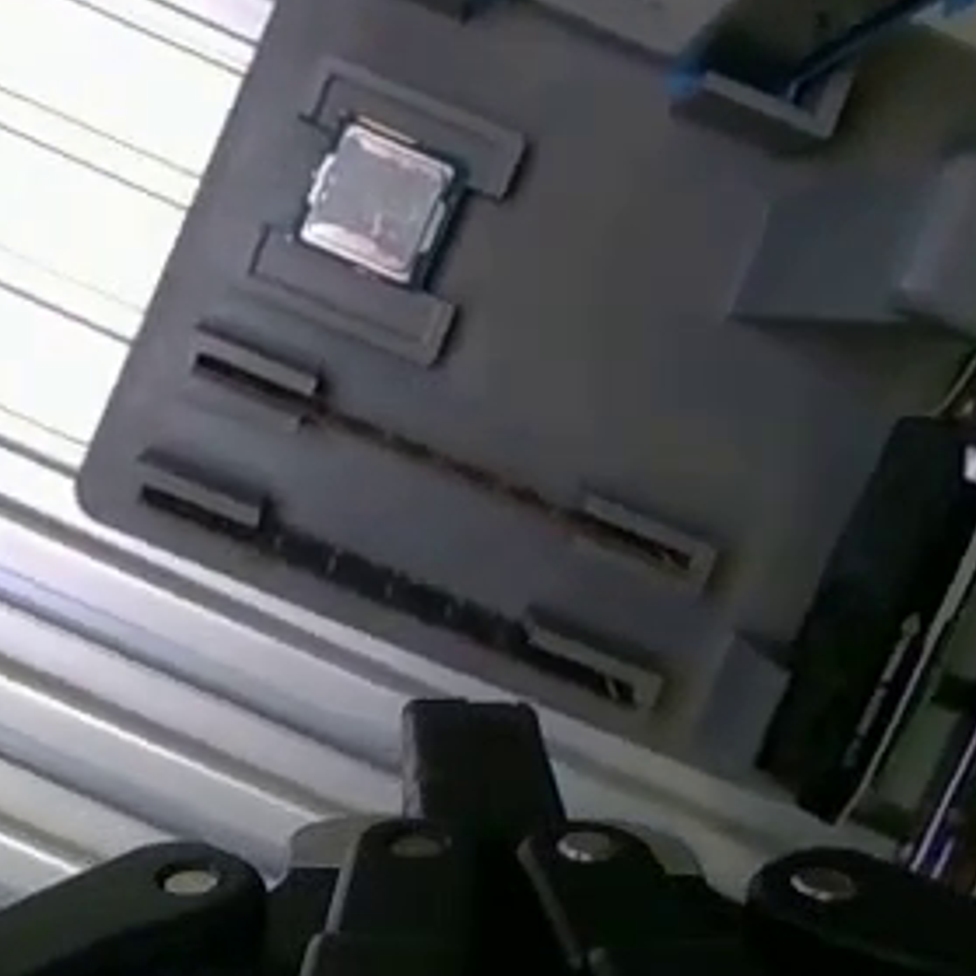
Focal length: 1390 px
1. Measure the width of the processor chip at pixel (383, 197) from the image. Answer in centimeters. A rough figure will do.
3 centimeters
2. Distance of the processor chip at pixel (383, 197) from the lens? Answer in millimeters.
356 millimeters
